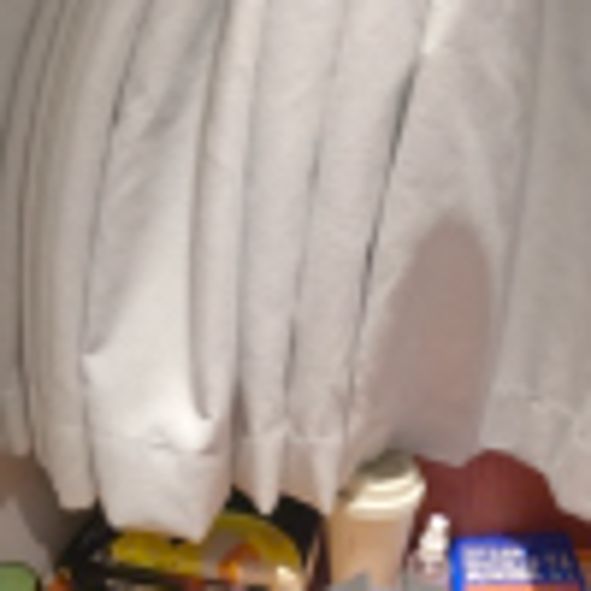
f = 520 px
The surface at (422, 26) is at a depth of 0.31 m.
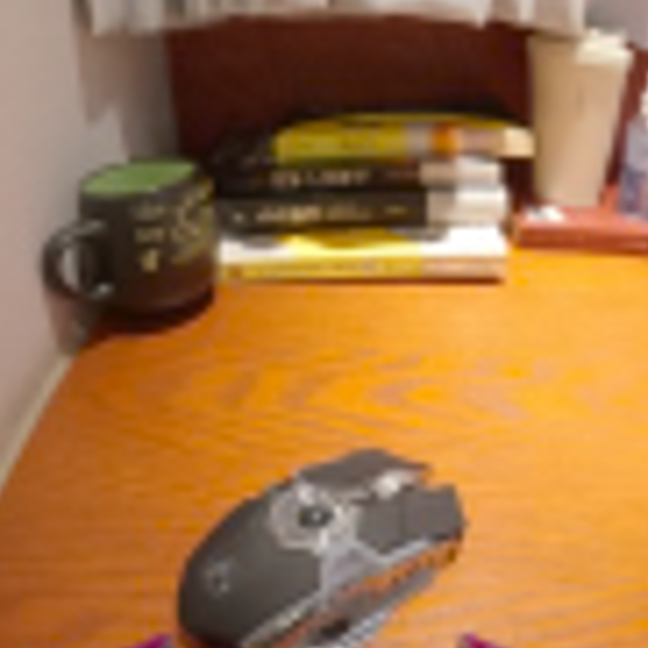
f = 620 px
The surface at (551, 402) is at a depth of 0.33 m.
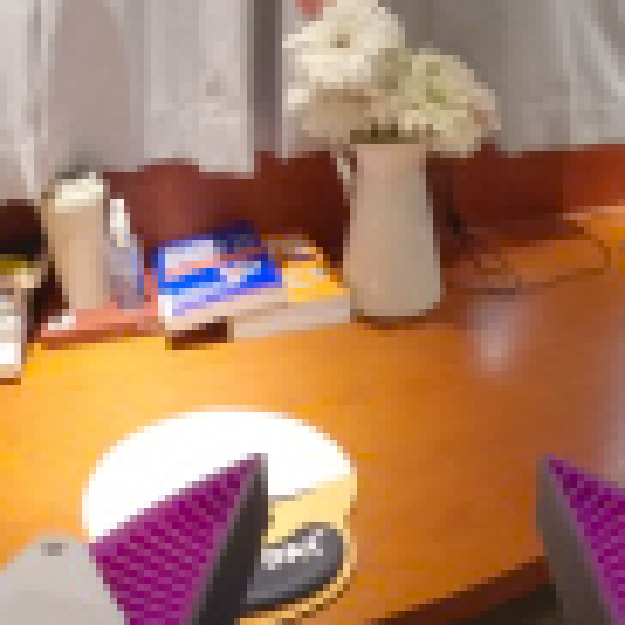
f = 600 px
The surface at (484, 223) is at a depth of 0.99 m.
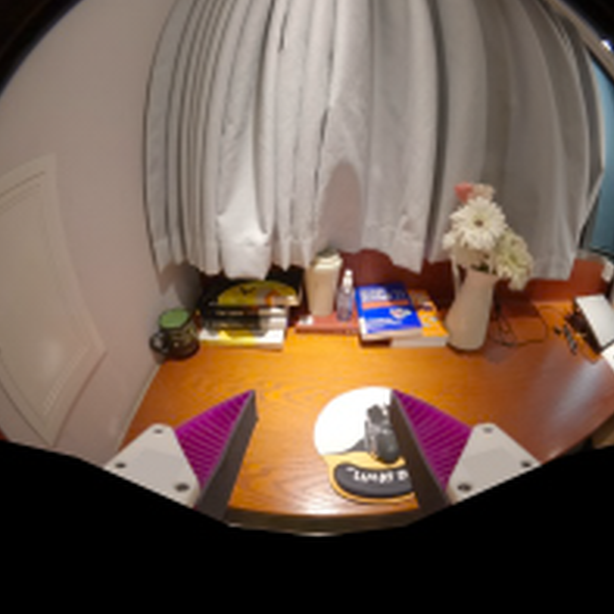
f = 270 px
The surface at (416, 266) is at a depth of 0.57 m.
